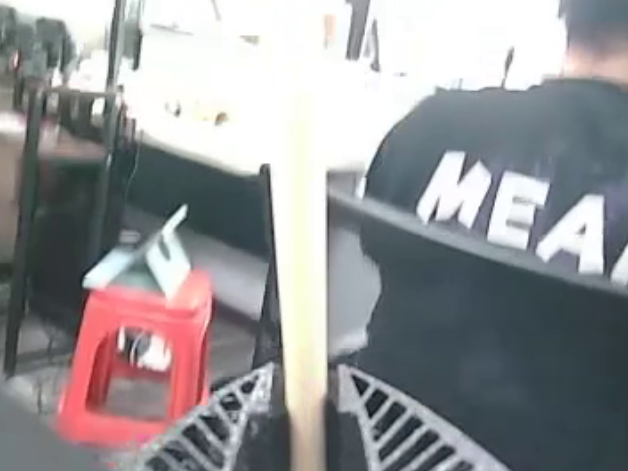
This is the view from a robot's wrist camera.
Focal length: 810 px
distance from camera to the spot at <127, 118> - 207 cm
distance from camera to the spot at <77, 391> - 166 cm
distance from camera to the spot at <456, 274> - 70 cm
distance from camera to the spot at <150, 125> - 214 cm
